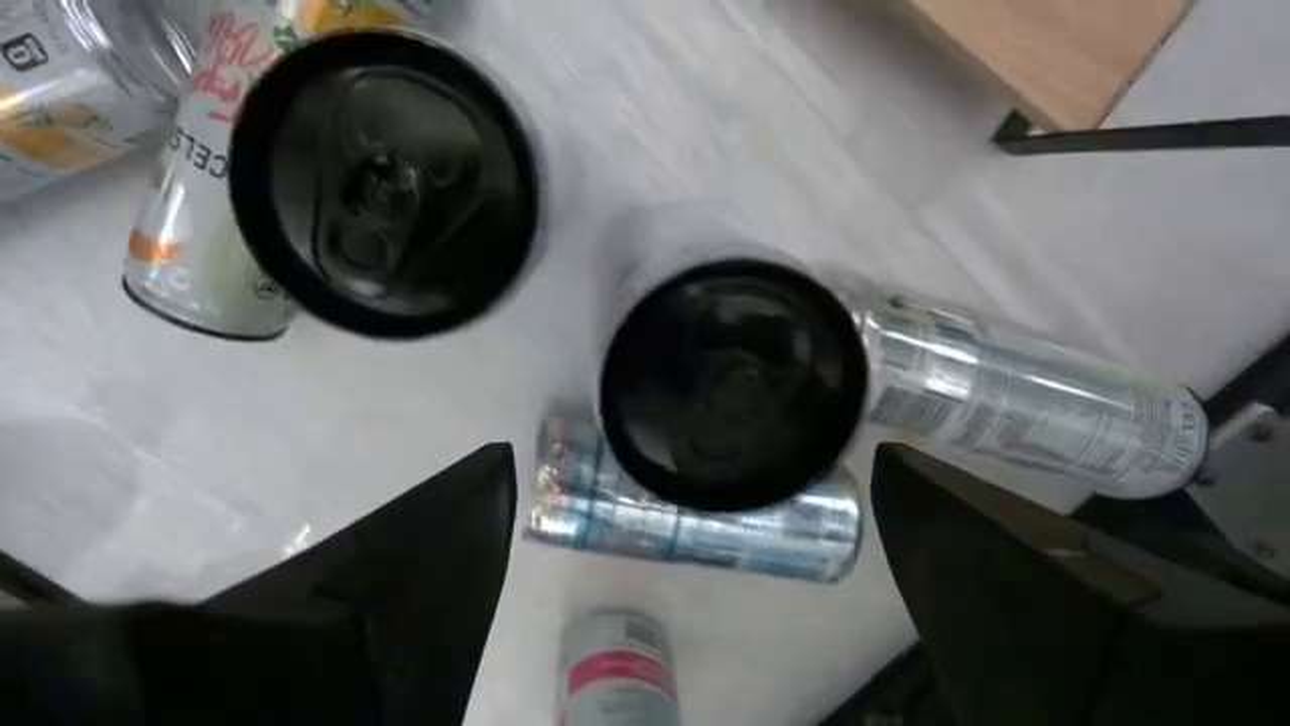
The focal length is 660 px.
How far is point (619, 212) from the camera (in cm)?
26.9
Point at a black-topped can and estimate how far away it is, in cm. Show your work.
Pixel: (383, 172)
Endpoints: (230, 184), (539, 184)
Span in the image = 539 - 230 = 309 px
Physical span ≈ 5.3 cm
Depth = focal length * physical span / span in the image = 660 * 5.3 / 309 = 11.3 cm
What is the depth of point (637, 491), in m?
0.260
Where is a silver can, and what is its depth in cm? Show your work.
Pixel: (982, 390)
Endpoints: (999, 459), (1035, 335)
Span in the image = sqrt((1035 - 999)^2 + (459 - 335)^2) = 129 px
Physical span ≈ 5.0 cm
Depth = focal length * physical span / span in the image = 660 * 5.0 / 129 = 25.6 cm
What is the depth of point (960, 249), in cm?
27.8
